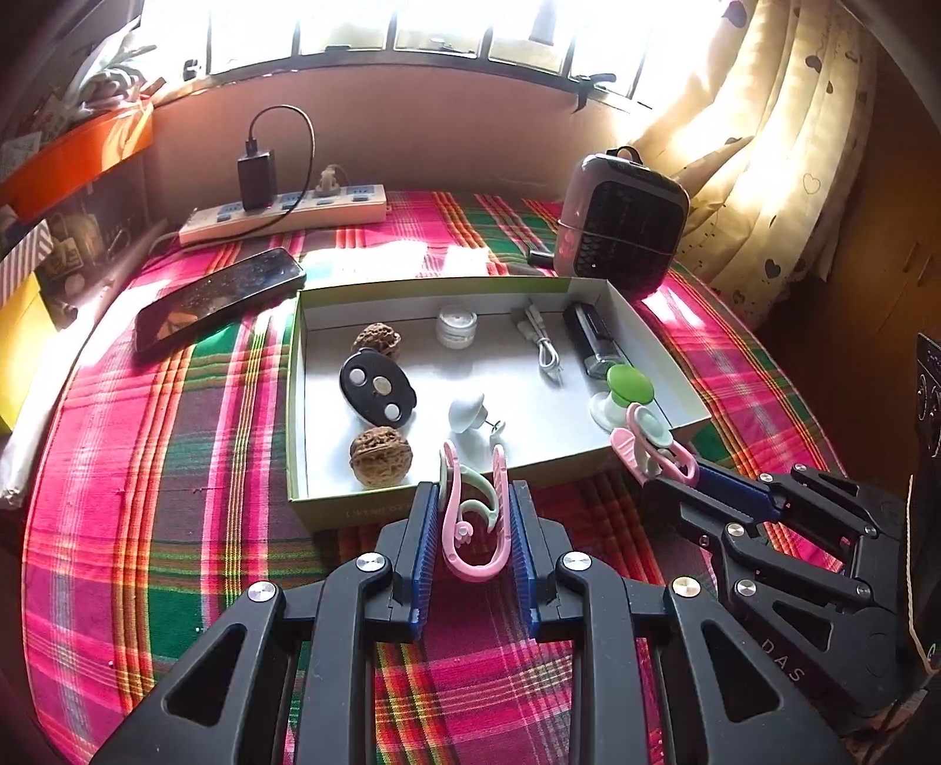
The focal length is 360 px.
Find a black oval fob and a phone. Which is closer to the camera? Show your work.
Black oval fob: pixel (377, 389), depth ~ 17.6 cm
Phone: pixel (266, 277), depth ~ 25.3 cm
Comparison: 17.6 < 25.3
Answer: black oval fob
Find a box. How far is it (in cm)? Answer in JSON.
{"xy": [553, 442], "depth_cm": 20.5}
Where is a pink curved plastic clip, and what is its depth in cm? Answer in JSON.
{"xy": [456, 535], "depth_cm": 10.3}
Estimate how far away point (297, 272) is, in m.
0.26
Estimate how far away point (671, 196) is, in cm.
24.2
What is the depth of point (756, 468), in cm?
21.7
